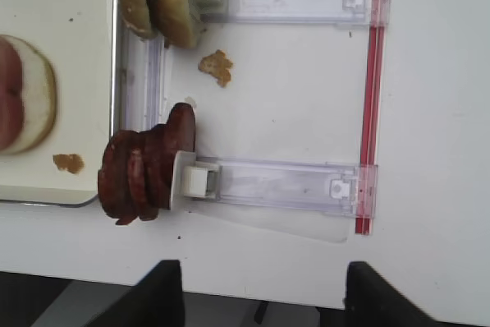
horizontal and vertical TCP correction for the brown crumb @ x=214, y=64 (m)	0.036 to the left, 0.045 up
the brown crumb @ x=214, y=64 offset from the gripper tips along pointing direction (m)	0.212
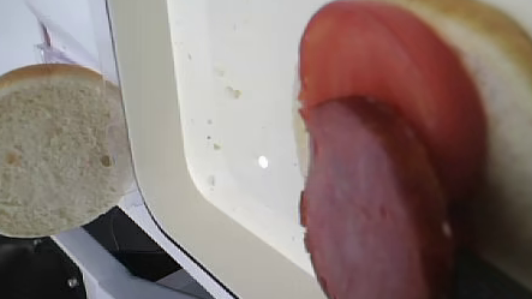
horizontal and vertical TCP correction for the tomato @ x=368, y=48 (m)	0.031 to the right, 0.042 up
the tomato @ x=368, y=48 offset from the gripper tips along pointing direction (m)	0.033
